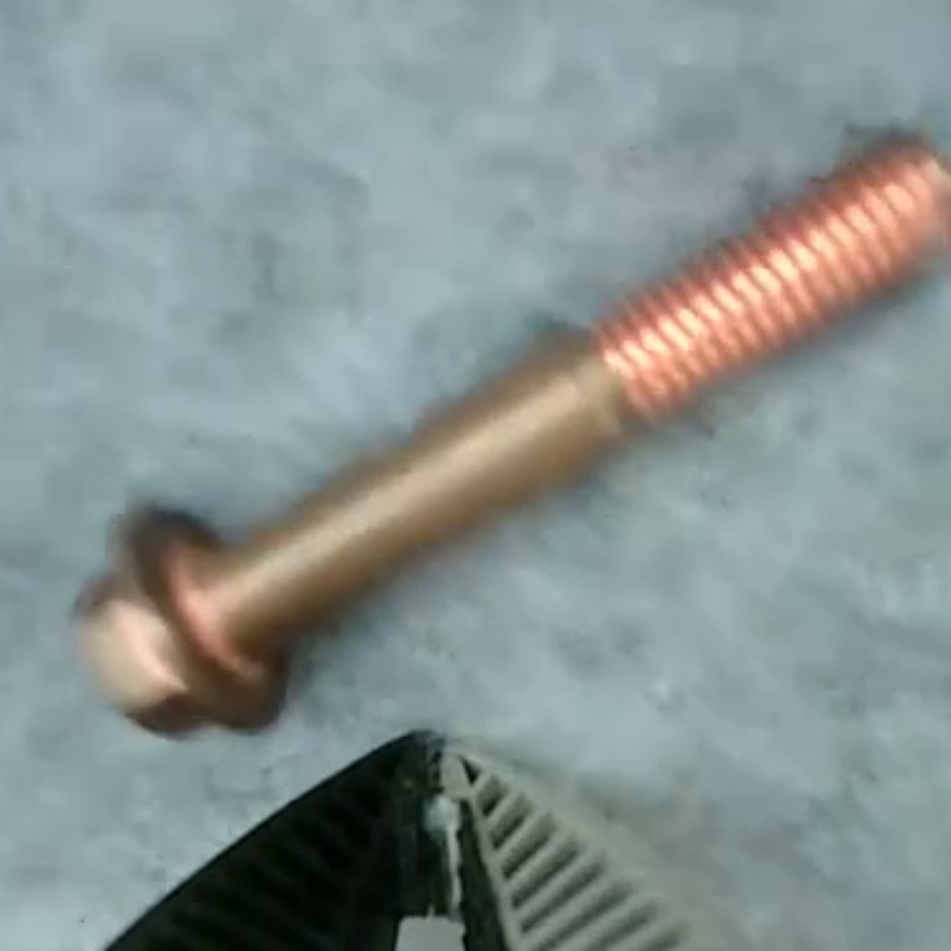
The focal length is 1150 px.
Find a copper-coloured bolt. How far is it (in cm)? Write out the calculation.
Position in the image: (494, 469)
Endpoints: (96, 669), (941, 250)
Apparent span = √((941 - 96)² + (669 - 250)²) = 943 px
Physical span ≈ 7.9 cm
Depth = focal length × physical span / apparent span = 1150 × 7.9 / 943 = 9.6 cm
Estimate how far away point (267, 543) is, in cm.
10.1
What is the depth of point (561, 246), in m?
0.09
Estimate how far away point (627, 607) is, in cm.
11.1
